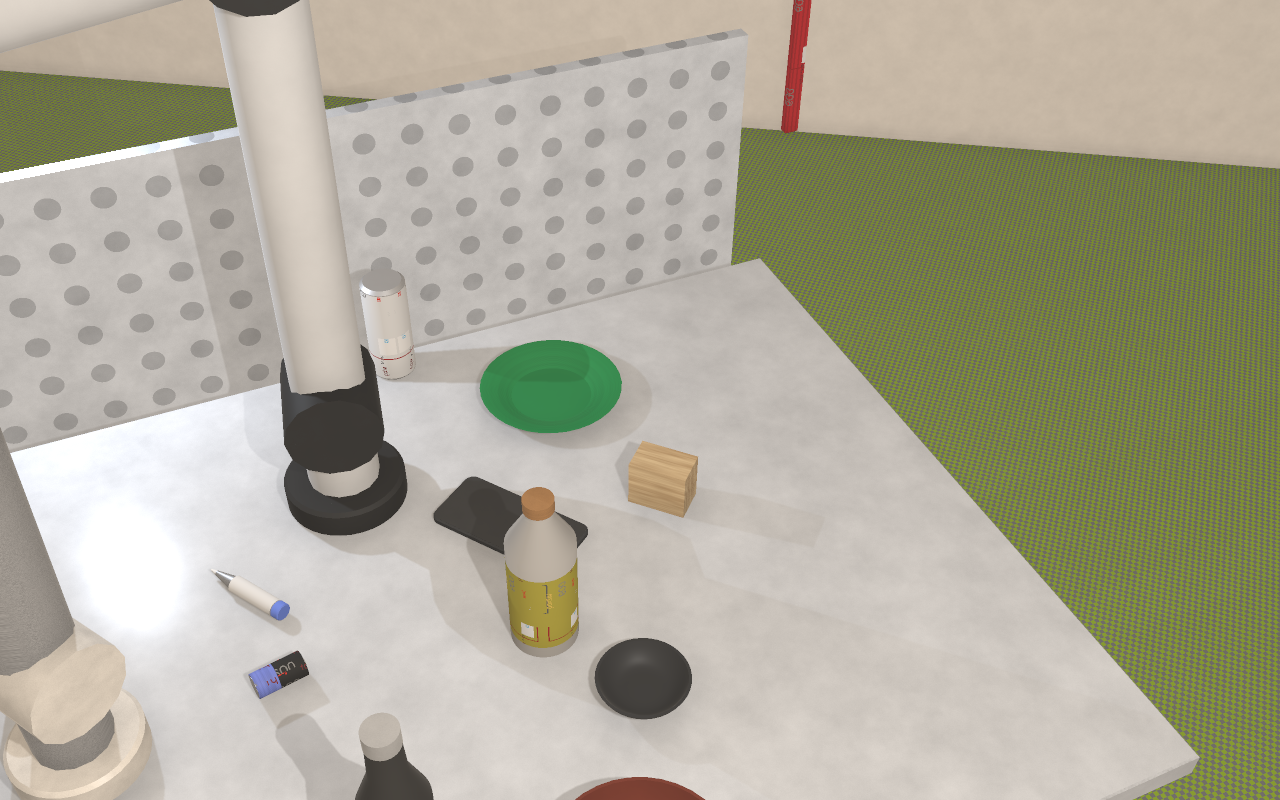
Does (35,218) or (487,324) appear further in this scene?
(487,324)

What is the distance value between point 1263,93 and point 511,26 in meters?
2.092

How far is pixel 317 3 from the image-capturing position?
3741 mm

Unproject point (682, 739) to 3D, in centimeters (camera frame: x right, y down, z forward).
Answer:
(4.0, 31.6, 121.2)

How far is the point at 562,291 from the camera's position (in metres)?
1.806

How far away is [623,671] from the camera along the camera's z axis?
126.2cm

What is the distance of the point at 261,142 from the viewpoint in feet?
3.625

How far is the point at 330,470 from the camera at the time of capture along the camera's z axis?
1.338 meters

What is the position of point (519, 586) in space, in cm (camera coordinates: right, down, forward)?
(-11.3, 17.4, 121.7)

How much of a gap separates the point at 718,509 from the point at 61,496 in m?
0.722

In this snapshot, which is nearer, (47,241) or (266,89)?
(266,89)

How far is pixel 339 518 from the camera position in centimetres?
137.1

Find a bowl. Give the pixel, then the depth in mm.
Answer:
(643, 678), 1258 mm

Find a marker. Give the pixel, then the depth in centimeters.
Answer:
(254, 595), 130.9 centimeters

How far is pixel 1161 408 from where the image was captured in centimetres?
293.5

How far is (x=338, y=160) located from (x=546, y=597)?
0.625 m

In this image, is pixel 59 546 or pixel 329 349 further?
pixel 59 546

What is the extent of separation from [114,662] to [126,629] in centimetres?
21.1

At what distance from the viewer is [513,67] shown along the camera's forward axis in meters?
3.798
